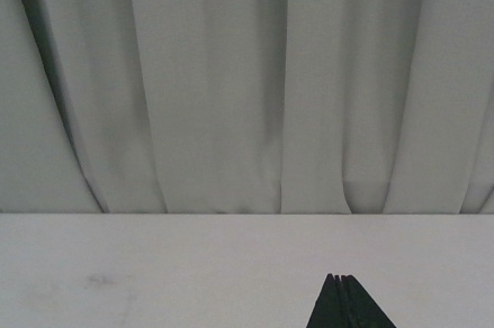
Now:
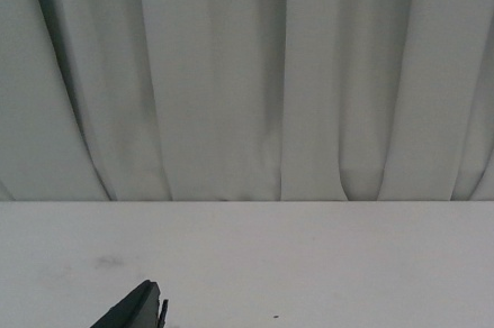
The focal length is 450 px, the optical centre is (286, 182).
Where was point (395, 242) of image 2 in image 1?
[402, 259]
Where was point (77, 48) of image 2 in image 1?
[63, 54]
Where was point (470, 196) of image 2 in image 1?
[481, 209]
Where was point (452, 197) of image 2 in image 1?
[462, 210]
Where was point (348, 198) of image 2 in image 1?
[352, 211]
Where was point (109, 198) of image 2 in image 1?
[101, 210]
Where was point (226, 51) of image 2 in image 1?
[223, 57]
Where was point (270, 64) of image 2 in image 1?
[270, 71]
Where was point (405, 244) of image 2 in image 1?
[413, 261]
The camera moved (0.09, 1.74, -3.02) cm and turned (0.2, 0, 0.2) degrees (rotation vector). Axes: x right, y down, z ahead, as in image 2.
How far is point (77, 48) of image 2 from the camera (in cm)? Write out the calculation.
Match in image 1: (63, 54)
Lens distortion: small
Corrected for the turn = (63, 54) rotated by (-0.2, 0, -0.2) degrees = (63, 56)
Disparity in x = 63 - 77 = -14 px
Pixels from centre = 63 - 286 = -223 px
Depth = (focal length * move right - pixels from centre * move ahead) / disparity = (450 * 0.09 - (-223) * (-3.02)) / (-14) = (40.5 - 673.46) / (-14) = -632.96 / (-14) = 45.2 cm
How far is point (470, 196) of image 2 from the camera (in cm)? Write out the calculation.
Match in image 1: (481, 209)
Lens distortion: small
Corrected for the turn = (481, 209) rotated by (-0.2, 0, -0.2) degrees = (481, 210)
Disparity in y = 210 - 196 = 14 px
Pixels from centre = 210 - 182 = 28 px
Depth = (focal length * move down - pixels from centre * move ahead) / disparity = (450 * 1.74 - 28 * (-3.02)) / 14 = (783 - (-84.56)) / 14 = 867.56 / 14 = 62.0 cm
